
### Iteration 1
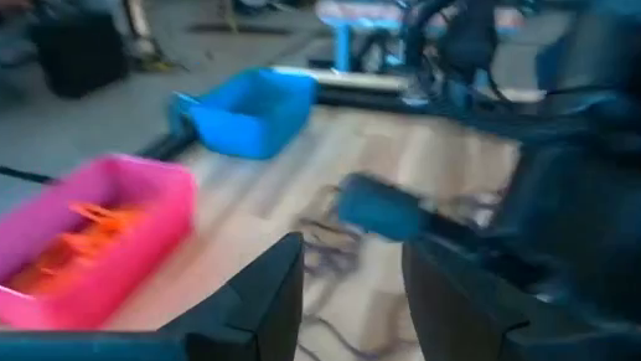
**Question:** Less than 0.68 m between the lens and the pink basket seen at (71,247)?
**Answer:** yes


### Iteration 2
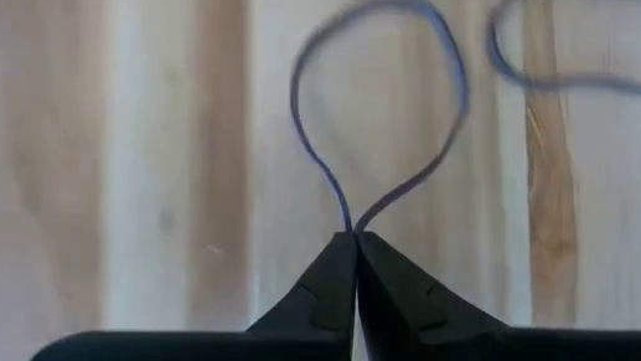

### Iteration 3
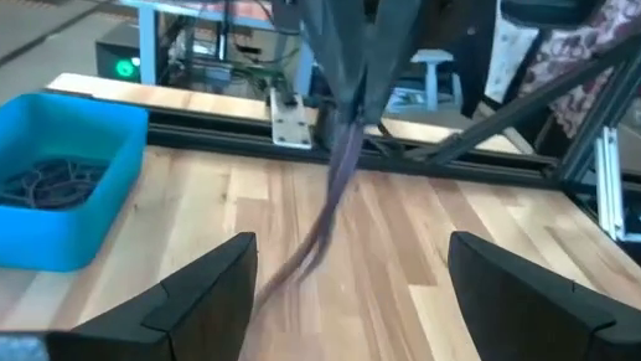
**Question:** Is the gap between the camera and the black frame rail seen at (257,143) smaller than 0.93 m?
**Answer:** yes

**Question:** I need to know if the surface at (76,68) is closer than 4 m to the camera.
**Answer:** yes

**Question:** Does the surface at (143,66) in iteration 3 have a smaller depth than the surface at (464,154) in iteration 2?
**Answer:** no

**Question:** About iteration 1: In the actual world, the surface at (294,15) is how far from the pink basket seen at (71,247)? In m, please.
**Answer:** 5.56

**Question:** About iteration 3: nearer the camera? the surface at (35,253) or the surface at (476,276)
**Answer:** surface at (476,276)

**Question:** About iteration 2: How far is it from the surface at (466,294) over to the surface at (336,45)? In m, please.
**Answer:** 0.09

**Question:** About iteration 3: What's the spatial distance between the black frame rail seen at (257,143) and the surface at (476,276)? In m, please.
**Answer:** 0.44

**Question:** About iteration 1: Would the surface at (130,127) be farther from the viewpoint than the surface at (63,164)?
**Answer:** yes

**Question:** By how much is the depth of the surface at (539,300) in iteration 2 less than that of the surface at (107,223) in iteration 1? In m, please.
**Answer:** 0.28

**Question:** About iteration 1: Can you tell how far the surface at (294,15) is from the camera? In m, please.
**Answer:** 5.44

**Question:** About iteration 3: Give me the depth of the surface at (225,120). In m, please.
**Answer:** 0.55

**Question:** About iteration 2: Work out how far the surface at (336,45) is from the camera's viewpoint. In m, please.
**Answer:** 0.13

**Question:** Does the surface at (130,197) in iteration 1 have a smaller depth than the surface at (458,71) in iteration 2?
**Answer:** no

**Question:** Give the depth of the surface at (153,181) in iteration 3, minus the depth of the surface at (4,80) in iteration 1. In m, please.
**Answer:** -2.89

